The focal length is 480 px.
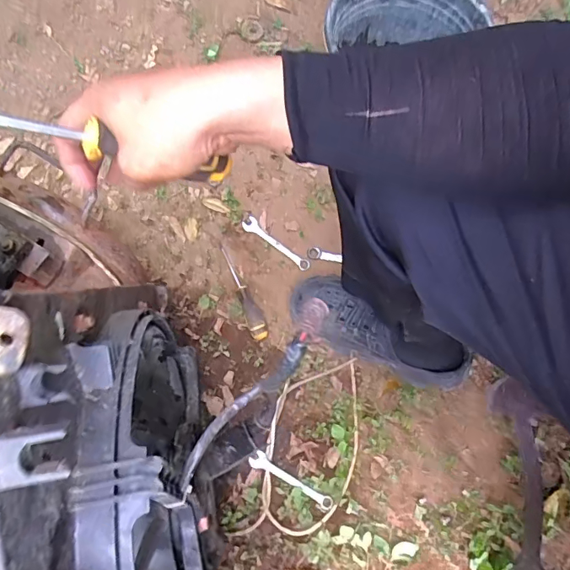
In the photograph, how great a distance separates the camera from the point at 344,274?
673 mm

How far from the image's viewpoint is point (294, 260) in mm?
843

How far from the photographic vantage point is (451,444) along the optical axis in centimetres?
75.6

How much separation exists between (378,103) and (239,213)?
0.590m

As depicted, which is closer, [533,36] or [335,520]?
[533,36]

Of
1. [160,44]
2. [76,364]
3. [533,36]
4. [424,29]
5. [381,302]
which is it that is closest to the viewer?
[533,36]

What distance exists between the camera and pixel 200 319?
2.627 feet

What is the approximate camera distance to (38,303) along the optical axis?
0.282 metres

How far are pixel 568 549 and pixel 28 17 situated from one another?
128.9 cm

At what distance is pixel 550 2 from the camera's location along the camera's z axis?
973 mm

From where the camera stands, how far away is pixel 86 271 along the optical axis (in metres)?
0.568

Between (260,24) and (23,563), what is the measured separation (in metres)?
0.965

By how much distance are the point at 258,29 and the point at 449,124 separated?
2.589 feet

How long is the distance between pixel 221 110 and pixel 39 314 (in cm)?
16.1

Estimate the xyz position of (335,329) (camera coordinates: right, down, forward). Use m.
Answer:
(0.079, 0.070, 0.748)

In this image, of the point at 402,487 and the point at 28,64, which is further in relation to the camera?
the point at 28,64

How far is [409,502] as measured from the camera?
2.376 feet

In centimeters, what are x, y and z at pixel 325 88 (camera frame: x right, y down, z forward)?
(2.5, -11.8, 28.7)

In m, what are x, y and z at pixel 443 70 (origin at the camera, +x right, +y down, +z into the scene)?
(0.092, -0.125, 0.277)

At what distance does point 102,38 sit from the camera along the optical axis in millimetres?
921

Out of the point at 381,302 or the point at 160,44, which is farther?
the point at 160,44

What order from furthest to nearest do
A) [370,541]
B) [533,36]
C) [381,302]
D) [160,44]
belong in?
[160,44] → [370,541] → [381,302] → [533,36]

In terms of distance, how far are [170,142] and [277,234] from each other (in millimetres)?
570
